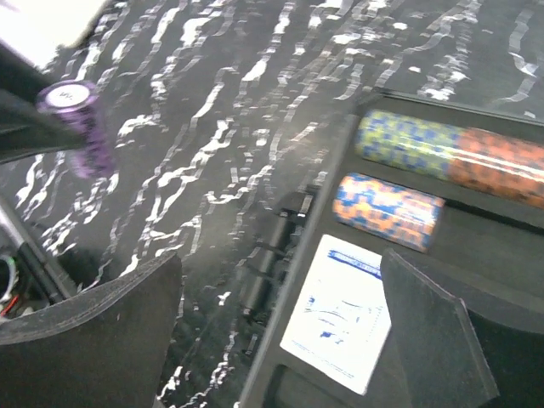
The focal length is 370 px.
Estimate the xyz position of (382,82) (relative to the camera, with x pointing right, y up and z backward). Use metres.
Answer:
(0.102, 0.112, -0.336)

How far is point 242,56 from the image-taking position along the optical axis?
41.9cm

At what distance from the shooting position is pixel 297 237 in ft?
1.116

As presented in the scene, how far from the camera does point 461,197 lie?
0.237 m

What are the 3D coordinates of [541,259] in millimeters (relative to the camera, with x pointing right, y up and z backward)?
(172, -36, -227)

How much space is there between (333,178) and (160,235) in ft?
0.762

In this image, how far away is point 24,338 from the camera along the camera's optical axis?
6.3cm

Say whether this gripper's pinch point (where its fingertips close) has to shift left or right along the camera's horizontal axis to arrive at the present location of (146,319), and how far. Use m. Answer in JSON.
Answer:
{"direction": "left", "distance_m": 0.041}

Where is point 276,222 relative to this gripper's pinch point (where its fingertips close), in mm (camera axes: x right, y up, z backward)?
(0, 4, -193)

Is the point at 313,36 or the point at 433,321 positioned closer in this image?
the point at 433,321

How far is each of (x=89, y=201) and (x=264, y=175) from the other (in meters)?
0.261

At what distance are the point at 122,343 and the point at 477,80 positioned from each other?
323mm

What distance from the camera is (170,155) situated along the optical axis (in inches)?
17.36

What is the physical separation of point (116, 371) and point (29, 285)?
0.528 meters

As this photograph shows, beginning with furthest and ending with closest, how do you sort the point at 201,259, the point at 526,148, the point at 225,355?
the point at 201,259
the point at 225,355
the point at 526,148

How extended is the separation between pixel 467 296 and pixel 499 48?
29.2cm

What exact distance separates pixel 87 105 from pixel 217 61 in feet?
0.650

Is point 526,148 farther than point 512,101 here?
No

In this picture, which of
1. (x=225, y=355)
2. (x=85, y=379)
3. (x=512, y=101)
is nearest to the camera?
(x=85, y=379)

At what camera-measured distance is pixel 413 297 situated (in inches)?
4.29

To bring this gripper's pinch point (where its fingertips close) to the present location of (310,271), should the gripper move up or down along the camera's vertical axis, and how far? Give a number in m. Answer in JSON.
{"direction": "down", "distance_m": 0.030}

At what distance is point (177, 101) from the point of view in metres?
0.452

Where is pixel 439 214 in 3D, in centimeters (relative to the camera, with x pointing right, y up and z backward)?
(11.3, -0.7, -24.2)

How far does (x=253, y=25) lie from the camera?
16.50 inches

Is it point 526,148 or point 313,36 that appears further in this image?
point 313,36

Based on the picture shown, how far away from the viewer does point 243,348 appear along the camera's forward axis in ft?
1.155

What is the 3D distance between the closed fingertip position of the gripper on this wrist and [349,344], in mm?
135
